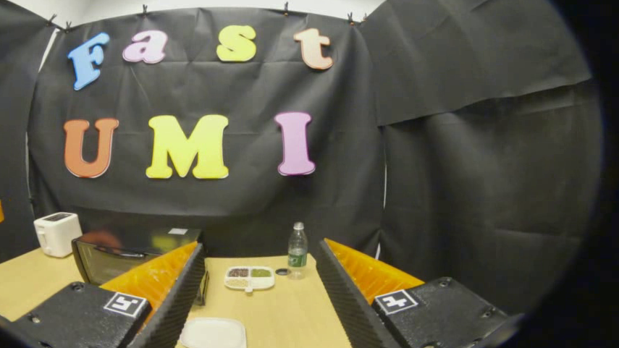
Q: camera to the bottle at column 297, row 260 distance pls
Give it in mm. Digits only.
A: 699
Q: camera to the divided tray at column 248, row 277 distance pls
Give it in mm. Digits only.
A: 681
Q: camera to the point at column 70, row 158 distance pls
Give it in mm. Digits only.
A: 614
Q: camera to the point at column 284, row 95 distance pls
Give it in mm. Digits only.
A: 983
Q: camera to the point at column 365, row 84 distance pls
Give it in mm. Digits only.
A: 1099
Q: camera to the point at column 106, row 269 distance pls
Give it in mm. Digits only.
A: 362
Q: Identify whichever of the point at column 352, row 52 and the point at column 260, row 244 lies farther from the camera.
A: point at column 352, row 52
